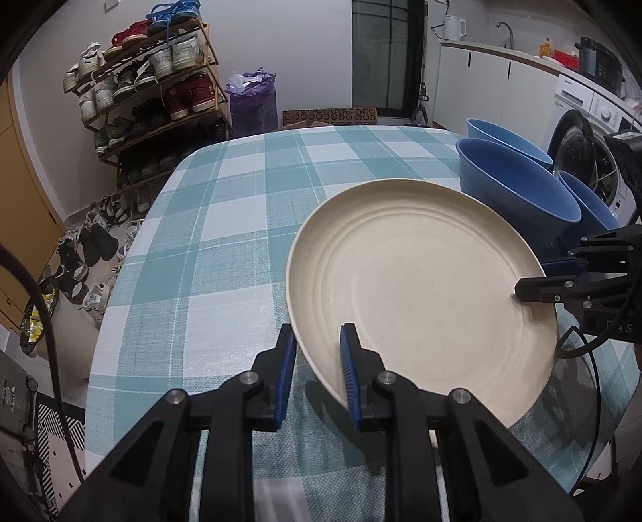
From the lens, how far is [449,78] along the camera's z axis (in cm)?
130.4

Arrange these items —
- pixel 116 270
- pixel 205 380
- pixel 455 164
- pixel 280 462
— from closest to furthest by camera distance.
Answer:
pixel 280 462 → pixel 205 380 → pixel 455 164 → pixel 116 270

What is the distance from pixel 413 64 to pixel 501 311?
2.14 m

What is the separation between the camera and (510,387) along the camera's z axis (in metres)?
0.11

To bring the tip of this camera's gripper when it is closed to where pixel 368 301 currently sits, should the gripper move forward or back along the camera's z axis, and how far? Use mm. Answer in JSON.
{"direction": "forward", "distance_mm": 24}

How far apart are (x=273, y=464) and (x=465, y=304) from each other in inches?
6.60

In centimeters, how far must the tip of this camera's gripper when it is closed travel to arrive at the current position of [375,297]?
4.7

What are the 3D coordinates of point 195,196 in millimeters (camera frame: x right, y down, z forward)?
(-176, -99, 310)

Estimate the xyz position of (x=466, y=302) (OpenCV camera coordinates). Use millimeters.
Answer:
(107, 26, 154)

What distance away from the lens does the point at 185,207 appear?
0.963 ft

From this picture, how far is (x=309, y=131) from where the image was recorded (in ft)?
1.52

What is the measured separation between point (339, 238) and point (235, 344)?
0.360 feet

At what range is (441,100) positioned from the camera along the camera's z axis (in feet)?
4.99

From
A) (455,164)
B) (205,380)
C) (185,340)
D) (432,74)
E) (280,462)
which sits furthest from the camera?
(432,74)

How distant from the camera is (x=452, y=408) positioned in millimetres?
61

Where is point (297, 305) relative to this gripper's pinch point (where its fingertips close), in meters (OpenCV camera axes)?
(-0.011, -0.014, 0.001)

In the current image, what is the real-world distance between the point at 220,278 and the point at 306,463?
0.17 m

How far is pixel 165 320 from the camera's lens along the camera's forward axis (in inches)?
7.11

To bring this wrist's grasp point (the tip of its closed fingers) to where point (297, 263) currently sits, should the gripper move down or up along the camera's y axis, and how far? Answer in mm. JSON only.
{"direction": "up", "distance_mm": 37}

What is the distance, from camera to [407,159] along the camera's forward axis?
365mm

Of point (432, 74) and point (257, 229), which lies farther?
point (432, 74)

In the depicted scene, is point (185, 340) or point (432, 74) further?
point (432, 74)

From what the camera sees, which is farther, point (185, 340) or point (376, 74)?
point (376, 74)

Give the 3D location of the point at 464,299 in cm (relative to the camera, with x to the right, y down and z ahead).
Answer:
(10.5, 2.4, 15.6)

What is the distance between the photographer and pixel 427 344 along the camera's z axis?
13.8 centimetres

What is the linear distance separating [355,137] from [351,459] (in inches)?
19.34

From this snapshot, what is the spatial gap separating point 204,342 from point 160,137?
1.23 m
